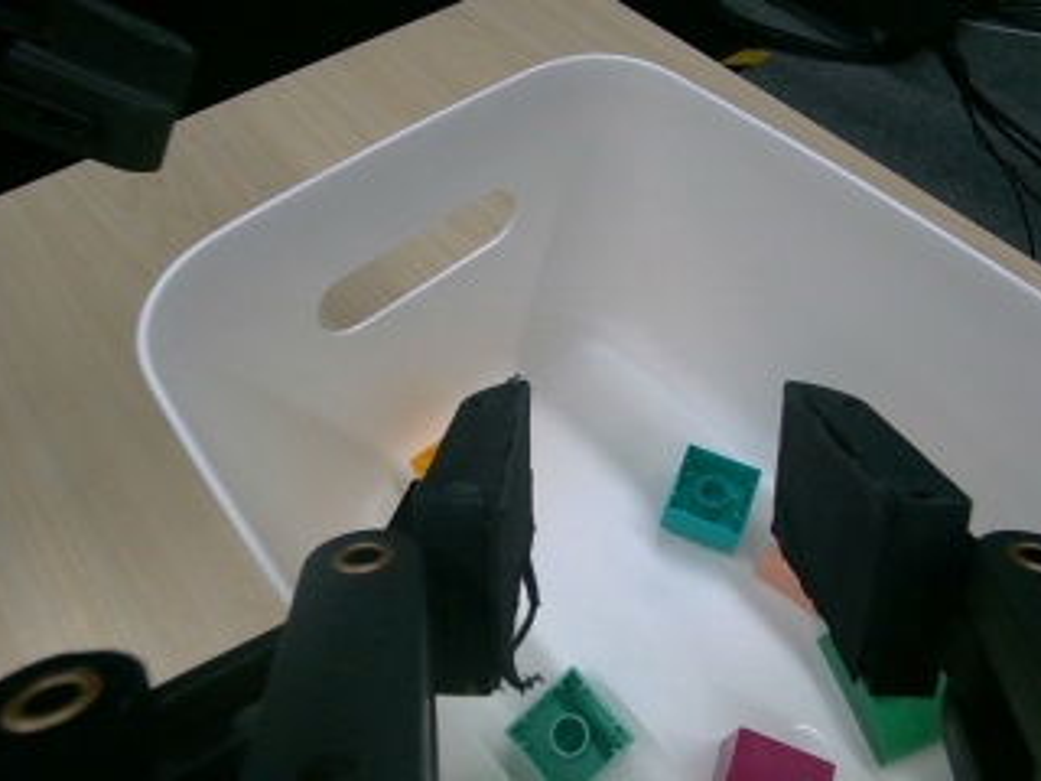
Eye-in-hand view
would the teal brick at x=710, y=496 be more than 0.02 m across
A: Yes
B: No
A: Yes

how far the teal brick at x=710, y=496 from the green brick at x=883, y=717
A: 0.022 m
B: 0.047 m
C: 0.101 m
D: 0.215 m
C: 0.101 m

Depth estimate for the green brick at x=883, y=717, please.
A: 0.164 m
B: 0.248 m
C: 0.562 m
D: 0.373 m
B: 0.248 m

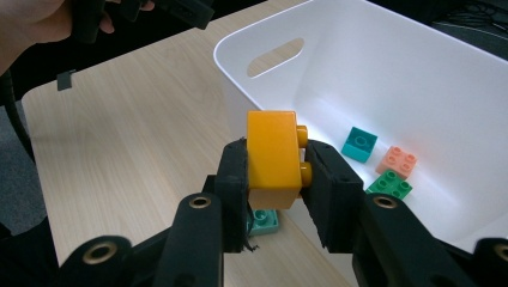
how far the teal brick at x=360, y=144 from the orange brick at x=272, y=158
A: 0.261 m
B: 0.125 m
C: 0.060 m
A: 0.261 m

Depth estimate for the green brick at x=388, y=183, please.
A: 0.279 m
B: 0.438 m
A: 0.279 m

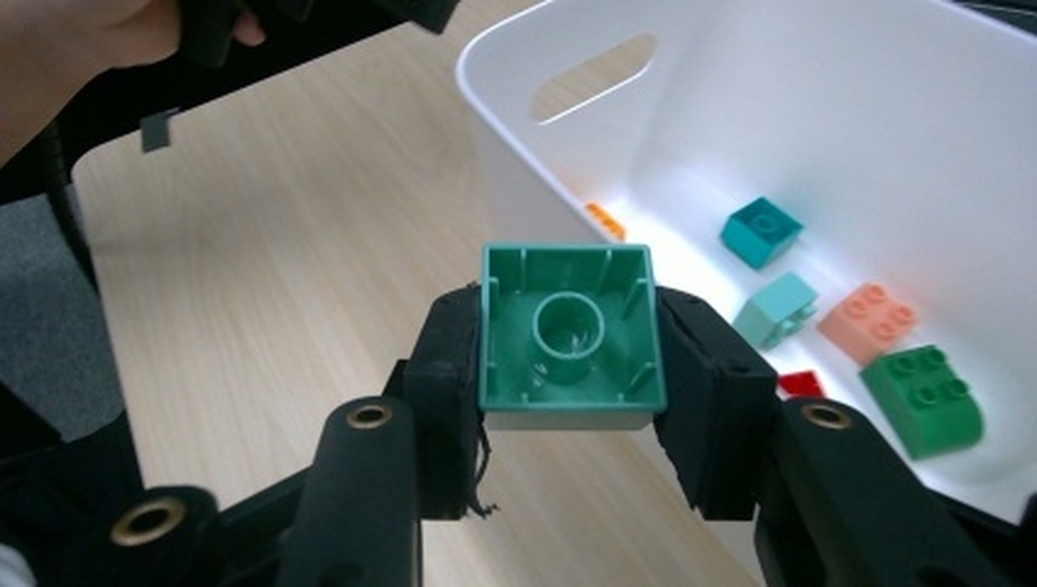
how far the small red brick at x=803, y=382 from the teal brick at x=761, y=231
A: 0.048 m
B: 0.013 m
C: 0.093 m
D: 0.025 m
C: 0.093 m

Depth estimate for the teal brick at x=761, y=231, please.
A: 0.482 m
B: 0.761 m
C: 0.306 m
C: 0.306 m

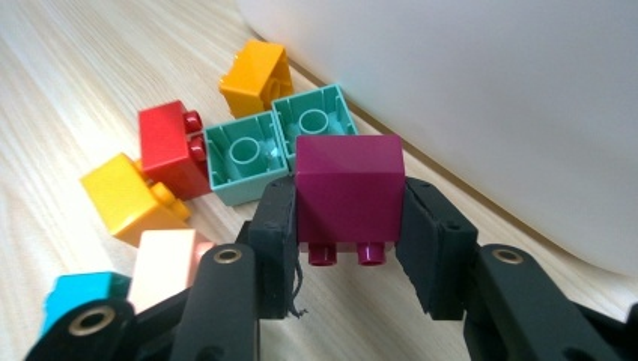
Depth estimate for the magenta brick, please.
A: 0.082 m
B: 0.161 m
A: 0.082 m

